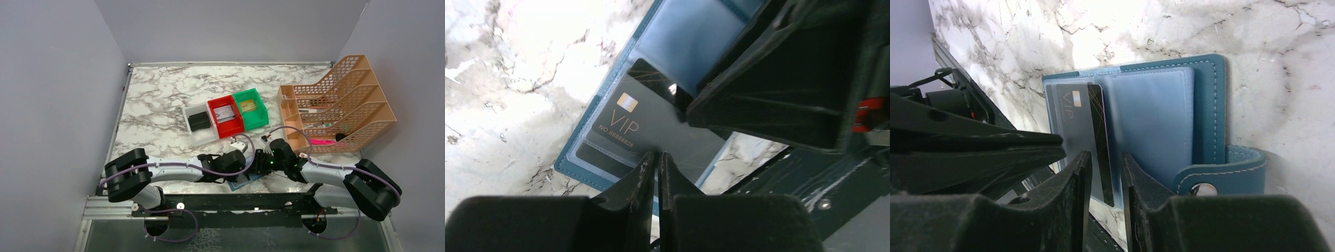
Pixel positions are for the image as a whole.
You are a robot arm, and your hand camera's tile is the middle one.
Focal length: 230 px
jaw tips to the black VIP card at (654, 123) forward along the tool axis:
2.4 cm
